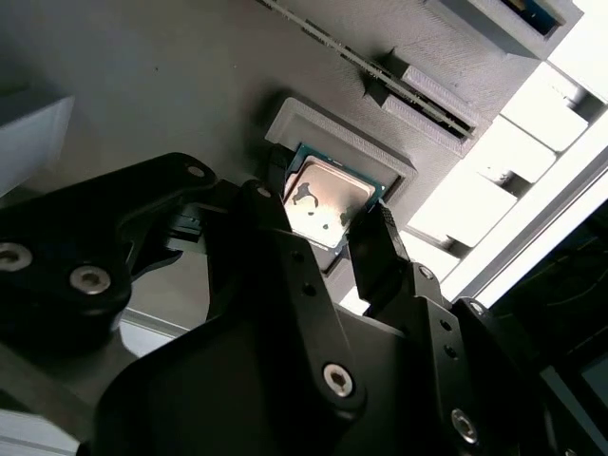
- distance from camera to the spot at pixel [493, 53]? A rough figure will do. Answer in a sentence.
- The spot at pixel [493, 53] lies at roughly 13 cm from the camera.
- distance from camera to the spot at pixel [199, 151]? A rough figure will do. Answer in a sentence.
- The spot at pixel [199, 151] lies at roughly 15 cm from the camera.
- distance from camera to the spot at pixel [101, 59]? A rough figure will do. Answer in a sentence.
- The spot at pixel [101, 59] lies at roughly 13 cm from the camera.
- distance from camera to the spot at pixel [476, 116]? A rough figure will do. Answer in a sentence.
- The spot at pixel [476, 116] lies at roughly 12 cm from the camera.
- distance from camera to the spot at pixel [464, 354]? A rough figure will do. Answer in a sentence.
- The spot at pixel [464, 354] lies at roughly 9 cm from the camera.
